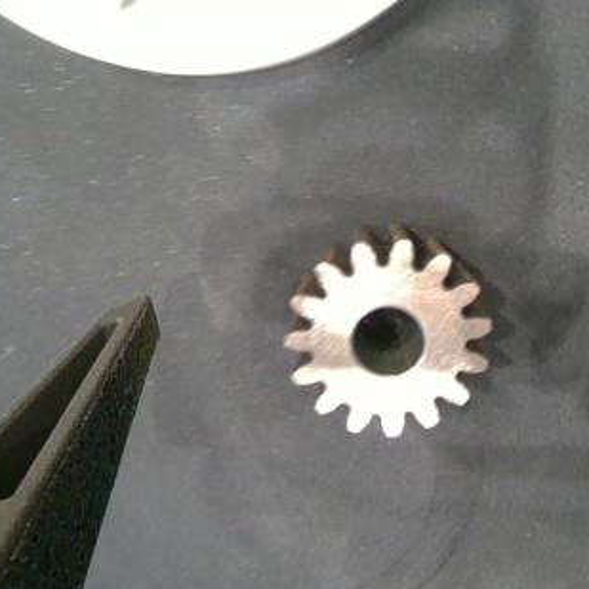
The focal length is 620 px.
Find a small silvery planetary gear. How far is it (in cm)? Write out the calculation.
Position in the image: (368, 359)
Opposite edges: (315, 409), (460, 265)
Span in pixels = sqrt((460 - 315)**2 + (409 - 265)**2) = 204 px
True span ~ 4.6 cm
Depth = focal length * true span / span in pixels = 620 * 4.6 / 204 = 14.0 cm
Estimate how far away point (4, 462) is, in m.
0.087
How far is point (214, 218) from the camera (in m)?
0.145
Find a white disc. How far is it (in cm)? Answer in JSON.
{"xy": [164, 37], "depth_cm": 12.6}
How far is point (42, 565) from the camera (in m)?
0.078
